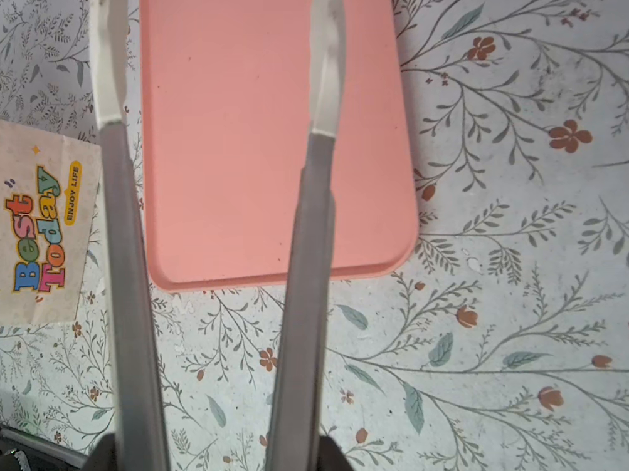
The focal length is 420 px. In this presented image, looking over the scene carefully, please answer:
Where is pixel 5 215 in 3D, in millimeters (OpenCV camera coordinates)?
(-323, -19, 381)

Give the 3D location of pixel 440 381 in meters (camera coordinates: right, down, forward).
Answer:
(0.077, 0.089, 0.304)

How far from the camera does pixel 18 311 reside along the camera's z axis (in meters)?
0.41

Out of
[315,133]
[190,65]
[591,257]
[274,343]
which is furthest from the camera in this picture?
[190,65]

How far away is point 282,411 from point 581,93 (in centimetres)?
27.8

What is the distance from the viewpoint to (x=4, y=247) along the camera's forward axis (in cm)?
38.5

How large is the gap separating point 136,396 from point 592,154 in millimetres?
286

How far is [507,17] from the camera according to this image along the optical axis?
30.3 centimetres

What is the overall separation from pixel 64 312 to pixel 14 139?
0.663ft

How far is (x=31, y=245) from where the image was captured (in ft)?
1.35

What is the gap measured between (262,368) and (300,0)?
29.9 cm

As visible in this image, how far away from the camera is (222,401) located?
37.5cm

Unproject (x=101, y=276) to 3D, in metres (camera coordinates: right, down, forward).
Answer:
(-0.254, 0.047, 0.461)

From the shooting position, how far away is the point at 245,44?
388 mm

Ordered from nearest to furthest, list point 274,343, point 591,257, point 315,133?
1. point 315,133
2. point 591,257
3. point 274,343

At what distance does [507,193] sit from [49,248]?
0.44 meters

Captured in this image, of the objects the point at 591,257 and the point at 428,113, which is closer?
the point at 591,257

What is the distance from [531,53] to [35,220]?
0.46m

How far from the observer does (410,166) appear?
31.7cm

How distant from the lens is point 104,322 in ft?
1.48

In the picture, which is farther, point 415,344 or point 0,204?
point 0,204

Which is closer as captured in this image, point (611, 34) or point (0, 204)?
point (611, 34)

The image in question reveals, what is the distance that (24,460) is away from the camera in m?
0.48
